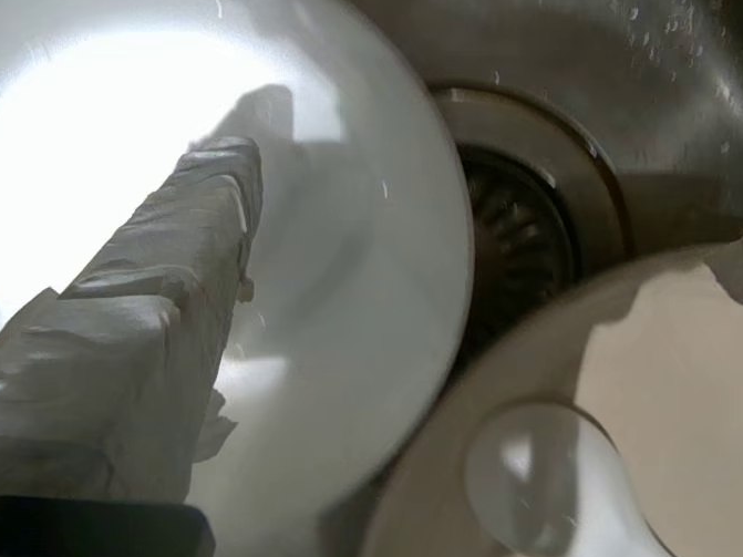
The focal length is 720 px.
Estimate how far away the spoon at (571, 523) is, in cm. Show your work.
True size ≈ 4.0 cm
Edge pixels: (525, 556), (629, 483)
Size in pixels = √((629 - 525)² + (556 - 483)²) = 127 px
Distance from the camera = focal length × true size / size in pixels = 720 × 4.0 / 127 = 22.7 cm
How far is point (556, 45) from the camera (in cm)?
19.9
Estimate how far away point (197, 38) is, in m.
0.168
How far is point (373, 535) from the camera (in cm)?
19.0
